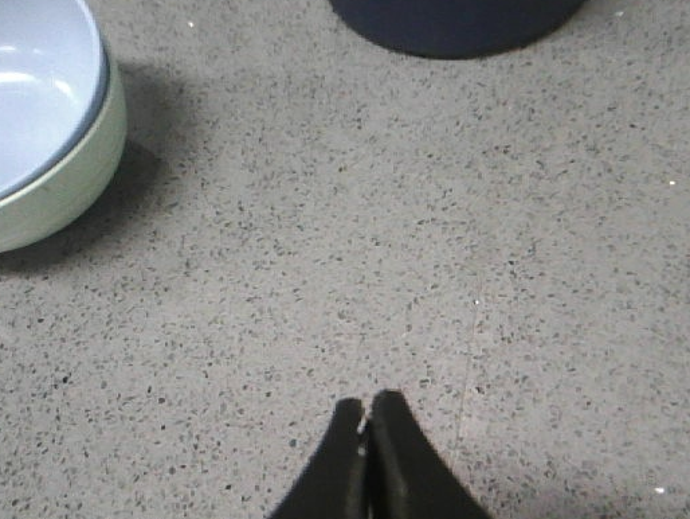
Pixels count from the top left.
Query: Quick one: depth of the spot at (420, 273) in cm? Tell me briefly.
Result: The camera is 28.9 cm from the spot at (420, 273).
Query: Quick one: depth of the spot at (384, 369) in cm? Tell me briefly.
Result: The camera is 26.8 cm from the spot at (384, 369).
Query: Quick one: depth of the spot at (458, 77) in cm? Tell me briefly.
Result: The camera is 34.8 cm from the spot at (458, 77).
Query: Quick one: depth of the spot at (12, 491) in cm? Tell me briefly.
Result: The camera is 26.1 cm from the spot at (12, 491).
Query: Quick one: depth of the spot at (300, 272) in cm? Tell me briefly.
Result: The camera is 29.7 cm from the spot at (300, 272).
Query: Quick one: depth of the spot at (177, 116) in cm? Tell me briefly.
Result: The camera is 35.8 cm from the spot at (177, 116).
